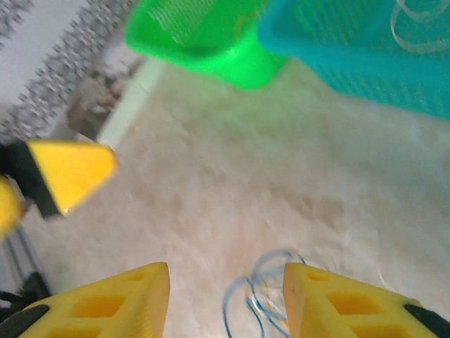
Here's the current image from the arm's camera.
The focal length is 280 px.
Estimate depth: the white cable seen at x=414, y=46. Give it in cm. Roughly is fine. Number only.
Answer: 26
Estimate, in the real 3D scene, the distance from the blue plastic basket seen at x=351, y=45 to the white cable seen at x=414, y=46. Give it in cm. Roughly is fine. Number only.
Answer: 6
